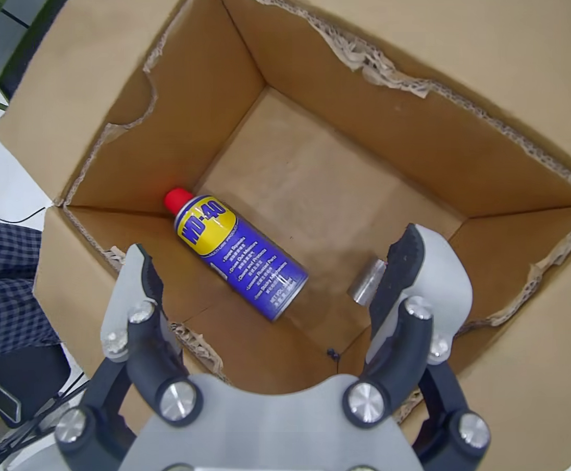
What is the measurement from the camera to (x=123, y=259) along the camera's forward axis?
19.6 centimetres

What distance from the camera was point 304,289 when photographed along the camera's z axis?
1.004 ft

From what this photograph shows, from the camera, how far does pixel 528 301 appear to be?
0.419 ft

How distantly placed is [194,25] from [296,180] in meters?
0.178

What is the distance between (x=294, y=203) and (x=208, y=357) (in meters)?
0.193

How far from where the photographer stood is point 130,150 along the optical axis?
8.67 inches

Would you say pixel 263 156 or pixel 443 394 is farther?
pixel 263 156

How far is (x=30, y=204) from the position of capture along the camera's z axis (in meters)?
1.187

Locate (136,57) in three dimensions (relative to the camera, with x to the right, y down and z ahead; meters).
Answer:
(-0.116, -0.138, 0.181)

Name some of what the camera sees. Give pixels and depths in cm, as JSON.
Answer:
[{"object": "spray can", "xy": [240, 256], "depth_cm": 25.6}]

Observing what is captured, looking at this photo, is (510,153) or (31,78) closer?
(510,153)

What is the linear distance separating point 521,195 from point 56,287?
37.9 centimetres

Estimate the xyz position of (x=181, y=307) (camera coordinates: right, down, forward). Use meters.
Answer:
(-0.084, 0.057, 0.197)

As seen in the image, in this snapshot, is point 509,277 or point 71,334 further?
point 71,334

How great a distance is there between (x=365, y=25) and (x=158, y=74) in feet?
0.531

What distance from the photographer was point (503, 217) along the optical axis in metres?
0.200

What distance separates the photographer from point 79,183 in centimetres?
20.1

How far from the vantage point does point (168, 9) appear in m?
0.174
